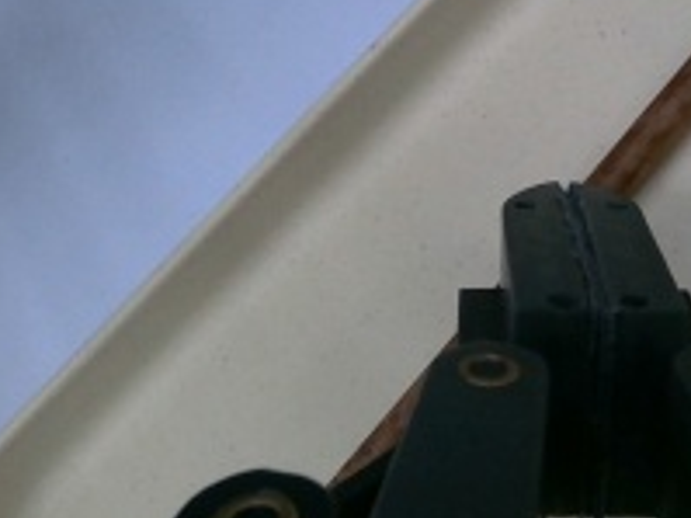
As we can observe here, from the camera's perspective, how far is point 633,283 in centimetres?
7.2

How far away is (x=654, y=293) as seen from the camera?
7.0 cm

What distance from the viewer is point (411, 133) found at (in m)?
0.14

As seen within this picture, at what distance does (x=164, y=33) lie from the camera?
0.19 metres

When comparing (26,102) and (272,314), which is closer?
(272,314)

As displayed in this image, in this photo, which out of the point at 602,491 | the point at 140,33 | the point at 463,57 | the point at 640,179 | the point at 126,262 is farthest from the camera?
the point at 140,33

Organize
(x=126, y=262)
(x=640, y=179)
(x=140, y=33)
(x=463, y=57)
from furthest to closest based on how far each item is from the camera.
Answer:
(x=140, y=33) → (x=126, y=262) → (x=463, y=57) → (x=640, y=179)

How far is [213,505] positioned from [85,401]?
103 millimetres

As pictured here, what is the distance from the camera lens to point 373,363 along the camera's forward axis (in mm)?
128

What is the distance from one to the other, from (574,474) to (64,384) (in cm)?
10.7

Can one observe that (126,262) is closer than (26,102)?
Yes

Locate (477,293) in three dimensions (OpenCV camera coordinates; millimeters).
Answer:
(15, 4, 87)

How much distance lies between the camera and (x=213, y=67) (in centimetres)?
17.6

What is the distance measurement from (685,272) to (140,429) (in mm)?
103

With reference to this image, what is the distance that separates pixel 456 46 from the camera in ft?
0.44

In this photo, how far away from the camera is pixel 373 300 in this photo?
0.432 feet

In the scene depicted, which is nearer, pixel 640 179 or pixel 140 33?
pixel 640 179

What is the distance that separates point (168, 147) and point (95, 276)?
0.03 metres

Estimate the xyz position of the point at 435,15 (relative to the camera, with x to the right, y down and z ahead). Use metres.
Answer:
(0.016, -0.043, 0.131)

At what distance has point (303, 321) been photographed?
13.8cm

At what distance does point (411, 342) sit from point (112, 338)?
58mm

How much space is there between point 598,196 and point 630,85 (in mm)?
37

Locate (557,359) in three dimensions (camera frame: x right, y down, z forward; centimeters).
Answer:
(2.0, 1.0, 7.1)
